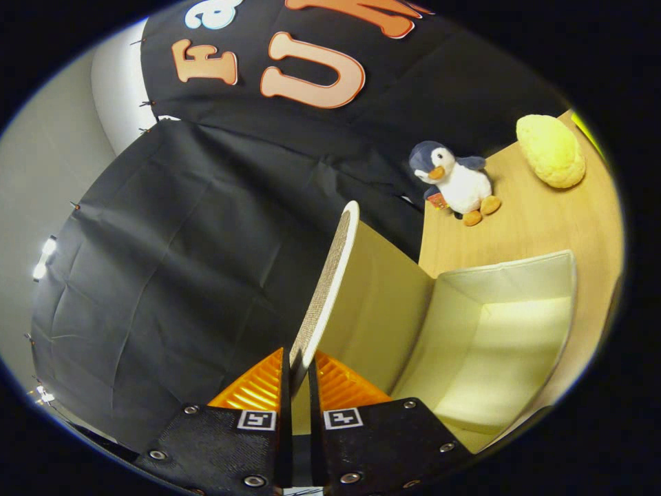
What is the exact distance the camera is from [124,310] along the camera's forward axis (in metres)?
0.514

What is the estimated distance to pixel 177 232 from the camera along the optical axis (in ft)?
2.291

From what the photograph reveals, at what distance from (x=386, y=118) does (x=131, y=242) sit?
3.402 ft

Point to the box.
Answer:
(503, 324)

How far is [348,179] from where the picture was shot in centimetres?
89.5

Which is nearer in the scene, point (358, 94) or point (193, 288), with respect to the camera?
point (358, 94)

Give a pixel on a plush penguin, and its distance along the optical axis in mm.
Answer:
(456, 182), 410 mm

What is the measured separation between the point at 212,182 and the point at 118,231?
476 mm

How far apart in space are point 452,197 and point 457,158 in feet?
0.335

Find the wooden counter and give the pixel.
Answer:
[525,227]

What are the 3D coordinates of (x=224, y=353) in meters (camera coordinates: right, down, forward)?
(-0.324, 0.384, 0.581)

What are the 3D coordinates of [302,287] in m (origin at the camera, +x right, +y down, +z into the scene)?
(-0.093, 0.154, 0.753)

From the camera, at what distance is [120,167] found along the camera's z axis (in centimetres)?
71.4

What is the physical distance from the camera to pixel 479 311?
0.291 meters

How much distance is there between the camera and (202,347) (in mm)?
566

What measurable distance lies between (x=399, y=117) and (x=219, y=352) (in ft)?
3.310

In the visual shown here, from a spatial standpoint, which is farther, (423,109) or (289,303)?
(289,303)

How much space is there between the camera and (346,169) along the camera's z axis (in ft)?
2.892

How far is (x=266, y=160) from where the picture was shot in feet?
2.880

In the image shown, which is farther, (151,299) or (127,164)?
(127,164)
